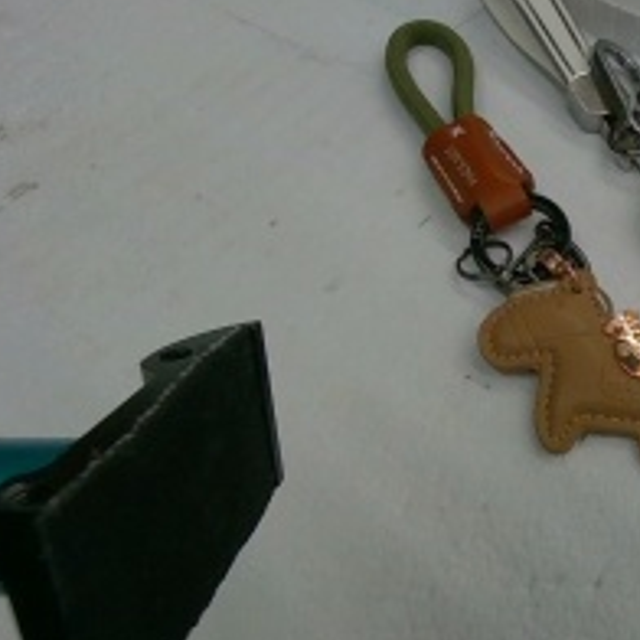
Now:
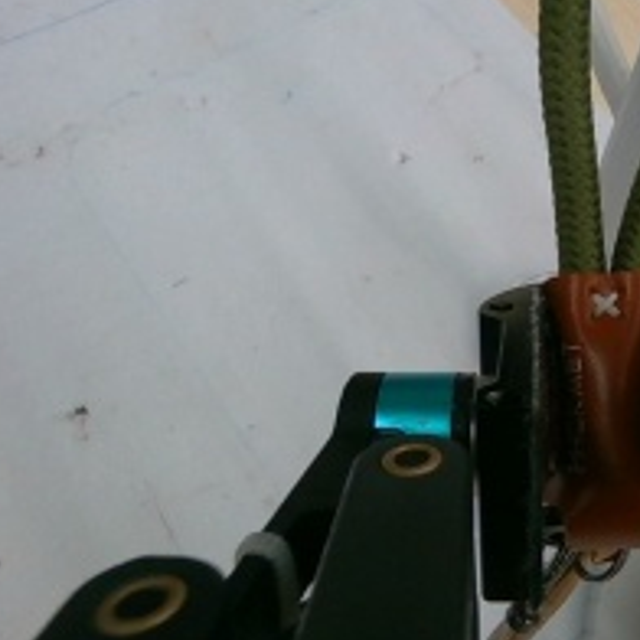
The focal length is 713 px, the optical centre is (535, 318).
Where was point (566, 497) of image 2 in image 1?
moved
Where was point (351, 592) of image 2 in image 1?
on the gripper
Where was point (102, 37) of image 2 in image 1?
out of view
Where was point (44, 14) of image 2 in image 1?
out of view
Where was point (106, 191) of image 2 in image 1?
out of view
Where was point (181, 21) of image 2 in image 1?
out of view
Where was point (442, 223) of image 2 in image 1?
out of view
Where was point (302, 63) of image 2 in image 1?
out of view
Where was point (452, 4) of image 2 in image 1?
out of view
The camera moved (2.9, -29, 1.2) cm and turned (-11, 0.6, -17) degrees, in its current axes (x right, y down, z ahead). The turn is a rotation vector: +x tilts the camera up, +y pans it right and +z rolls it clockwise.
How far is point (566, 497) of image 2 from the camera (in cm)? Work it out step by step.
In image 1: it moved, so can't triangulate
Depth ≈ 9.2 cm
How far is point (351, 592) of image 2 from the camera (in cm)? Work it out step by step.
In image 1: it moves with the camera, so can't triangulate
Depth ≈ 5.3 cm
